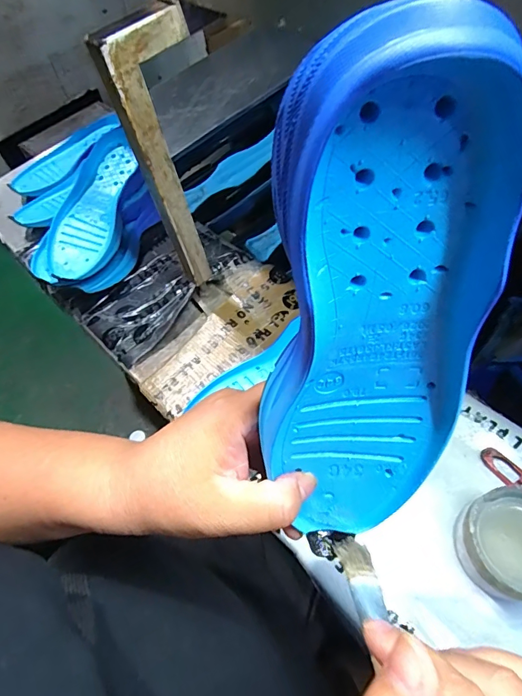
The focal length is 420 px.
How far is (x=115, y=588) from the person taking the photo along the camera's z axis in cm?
27.8

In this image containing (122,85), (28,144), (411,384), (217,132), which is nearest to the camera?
(411,384)

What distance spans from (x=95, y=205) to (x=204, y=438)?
498 mm

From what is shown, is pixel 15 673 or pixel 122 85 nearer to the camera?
pixel 15 673

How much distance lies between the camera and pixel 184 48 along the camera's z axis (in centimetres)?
89.2

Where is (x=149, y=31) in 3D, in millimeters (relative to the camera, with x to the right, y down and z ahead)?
(-88, -250, 318)

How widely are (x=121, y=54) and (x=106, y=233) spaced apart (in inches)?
12.25

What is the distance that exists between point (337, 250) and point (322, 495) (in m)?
0.150

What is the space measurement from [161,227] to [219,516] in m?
0.549

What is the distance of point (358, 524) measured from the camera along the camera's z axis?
245mm

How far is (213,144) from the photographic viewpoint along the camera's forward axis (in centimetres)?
83.0

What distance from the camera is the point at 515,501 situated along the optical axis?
14.41 inches

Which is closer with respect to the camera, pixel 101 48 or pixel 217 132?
pixel 101 48

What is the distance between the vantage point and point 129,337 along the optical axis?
563mm

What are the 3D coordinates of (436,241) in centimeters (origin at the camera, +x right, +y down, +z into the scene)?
(6.3, -3.8, 14.7)

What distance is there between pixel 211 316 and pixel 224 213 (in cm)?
27.5

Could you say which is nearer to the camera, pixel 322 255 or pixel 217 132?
pixel 322 255

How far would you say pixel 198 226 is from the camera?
655mm

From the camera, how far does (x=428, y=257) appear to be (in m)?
0.151

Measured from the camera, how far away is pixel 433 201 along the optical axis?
5.39 inches

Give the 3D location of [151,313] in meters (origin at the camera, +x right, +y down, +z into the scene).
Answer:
(-0.150, -0.048, 0.578)

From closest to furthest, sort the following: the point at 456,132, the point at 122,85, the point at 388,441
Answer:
the point at 456,132 < the point at 388,441 < the point at 122,85

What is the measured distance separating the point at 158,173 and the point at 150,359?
0.244 meters
